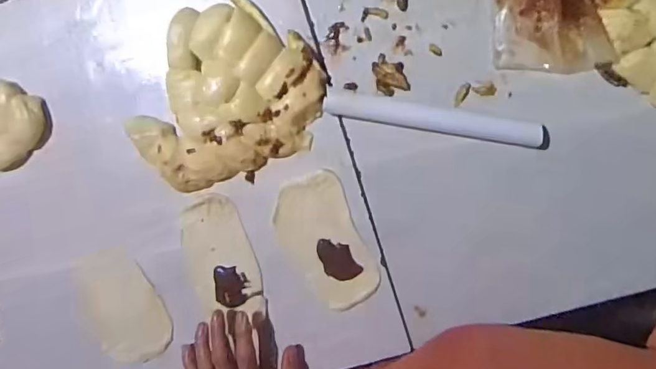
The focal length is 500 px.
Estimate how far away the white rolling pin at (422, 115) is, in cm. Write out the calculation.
Edges: (325, 100), (549, 137)
True size ≈ 22.9 cm
Size in the image = √((549 - 325)² + (137 - 100)²) = 227 px
Depth = focal length · true size / size in the image = 500 · 22.9 / 227 = 50.4 cm
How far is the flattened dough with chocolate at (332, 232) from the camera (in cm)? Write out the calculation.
Edges: (295, 179), (352, 307)
True size ≈ 15.0 cm
Size in the image = √((352 - 295)² + (307 - 179)²) = 140 px
Depth = focal length · true size / size in the image = 500 · 15.0 / 140 = 53.6 cm
